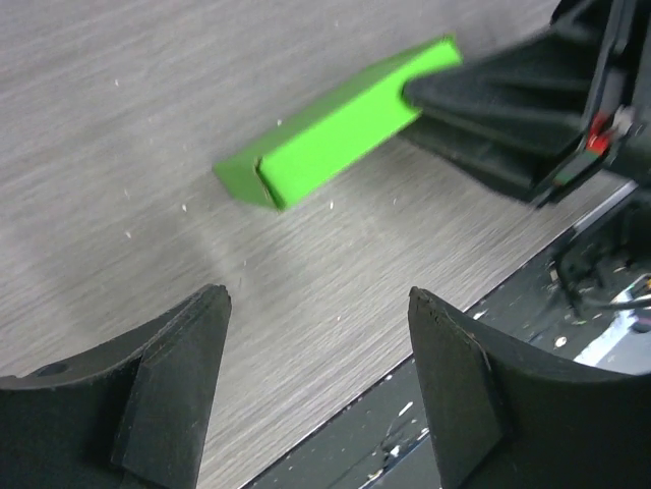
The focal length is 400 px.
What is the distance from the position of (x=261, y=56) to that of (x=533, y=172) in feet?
0.576

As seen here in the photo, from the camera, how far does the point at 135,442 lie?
0.076 metres

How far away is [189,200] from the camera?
0.240m

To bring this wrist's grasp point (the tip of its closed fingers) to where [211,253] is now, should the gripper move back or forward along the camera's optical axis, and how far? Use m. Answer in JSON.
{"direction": "forward", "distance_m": 0.096}

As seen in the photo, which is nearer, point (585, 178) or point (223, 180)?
point (585, 178)

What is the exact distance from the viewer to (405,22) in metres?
0.288

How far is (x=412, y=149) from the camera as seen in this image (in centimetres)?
29.4

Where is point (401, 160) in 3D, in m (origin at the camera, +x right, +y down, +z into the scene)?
(0.054, -0.063, 0.291)

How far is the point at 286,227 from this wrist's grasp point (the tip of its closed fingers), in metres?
0.119

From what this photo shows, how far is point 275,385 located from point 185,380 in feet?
0.560

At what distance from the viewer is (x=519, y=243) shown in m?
0.335

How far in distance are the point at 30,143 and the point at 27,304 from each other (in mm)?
86

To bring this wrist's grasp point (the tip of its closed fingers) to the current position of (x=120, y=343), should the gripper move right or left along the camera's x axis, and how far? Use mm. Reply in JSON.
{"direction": "left", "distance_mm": 44}

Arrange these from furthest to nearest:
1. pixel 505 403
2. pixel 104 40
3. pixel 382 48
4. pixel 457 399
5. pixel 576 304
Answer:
pixel 576 304, pixel 382 48, pixel 104 40, pixel 457 399, pixel 505 403

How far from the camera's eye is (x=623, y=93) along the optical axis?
179mm

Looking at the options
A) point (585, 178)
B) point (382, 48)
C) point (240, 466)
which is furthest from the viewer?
point (382, 48)

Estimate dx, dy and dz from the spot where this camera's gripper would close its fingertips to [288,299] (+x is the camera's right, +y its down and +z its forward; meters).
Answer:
(-0.022, 0.016, 0.115)

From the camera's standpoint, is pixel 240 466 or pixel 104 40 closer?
pixel 104 40

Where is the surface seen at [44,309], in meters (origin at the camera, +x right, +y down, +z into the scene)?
(-0.153, 0.034, 0.215)

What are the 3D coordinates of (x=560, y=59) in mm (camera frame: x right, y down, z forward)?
(111, -89, 188)

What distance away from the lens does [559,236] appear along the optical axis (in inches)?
13.84

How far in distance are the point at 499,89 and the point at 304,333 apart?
18.4cm

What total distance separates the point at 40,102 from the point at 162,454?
8.22 inches

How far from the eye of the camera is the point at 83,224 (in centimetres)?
22.0

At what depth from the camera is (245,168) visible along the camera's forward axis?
181 mm

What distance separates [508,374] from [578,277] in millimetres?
337

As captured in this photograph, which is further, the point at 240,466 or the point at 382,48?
the point at 382,48
